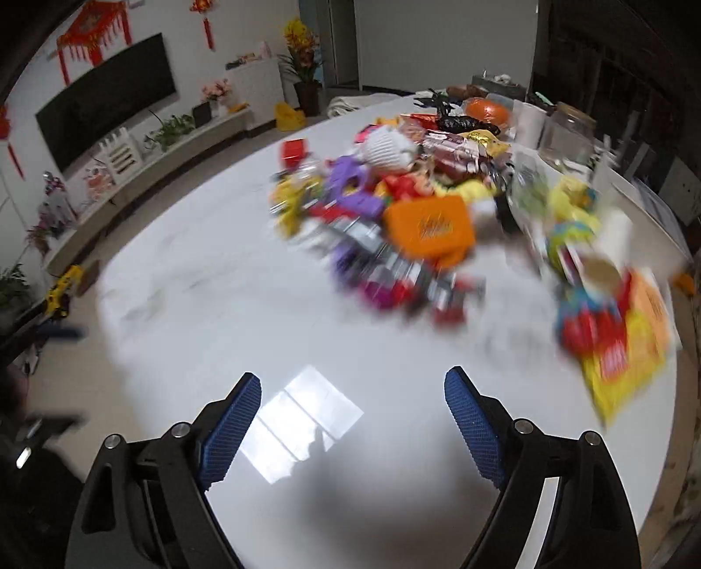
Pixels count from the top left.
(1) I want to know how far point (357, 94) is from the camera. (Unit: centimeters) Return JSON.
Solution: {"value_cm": 297.1}
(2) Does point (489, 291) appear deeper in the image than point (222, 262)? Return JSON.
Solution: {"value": false}
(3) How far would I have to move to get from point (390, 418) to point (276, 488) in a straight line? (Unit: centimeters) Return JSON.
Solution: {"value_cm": 8.8}
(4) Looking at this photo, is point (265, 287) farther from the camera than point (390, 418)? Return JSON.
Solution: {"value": true}
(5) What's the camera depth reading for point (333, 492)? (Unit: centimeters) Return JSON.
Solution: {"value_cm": 13.5}
